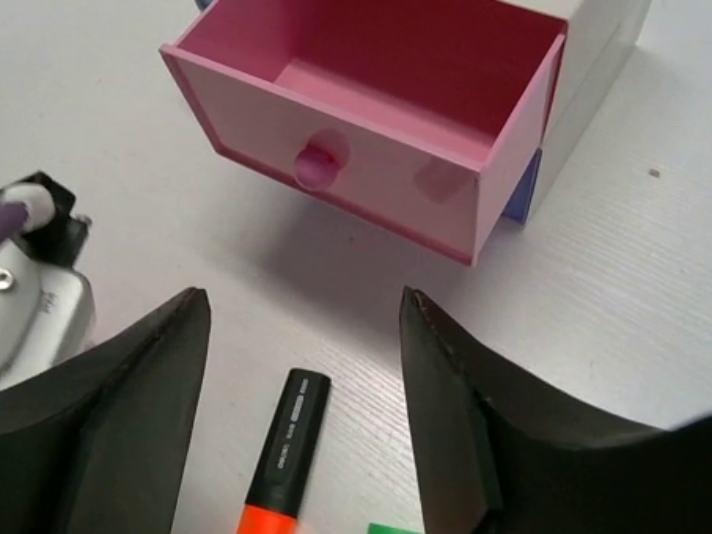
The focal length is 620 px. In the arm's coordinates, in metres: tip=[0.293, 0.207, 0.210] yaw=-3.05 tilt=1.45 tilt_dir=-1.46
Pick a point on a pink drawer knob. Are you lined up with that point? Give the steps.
Pink drawer knob: at (316, 167)
Going straight down, the gripper lands at: (379, 469)
Gap right in the image ≈ -0.011 m
Gap up in the image ≈ 0.097 m
Image right, in the arm's axes = (cos(yaw), sin(yaw)) = (cos(-3.05), sin(-3.05)) = (-0.996, -0.091)
Image up, in the arm's axes = (-sin(yaw), cos(yaw)) = (0.091, -0.996)
Move = gap right × image right + gap up × image up = -0.011 × (-0.996, -0.091) + 0.097 × (0.091, -0.996) = (0.020, -0.096) m
Goal = tip + move = (0.293, 0.207) + (0.020, -0.096) = (0.313, 0.111) m
Distance to move = √(0.020² + (-0.096)²) = 0.098 m
Lined up (within 0.02 m)? 0.098 ≥ 0.02, so no
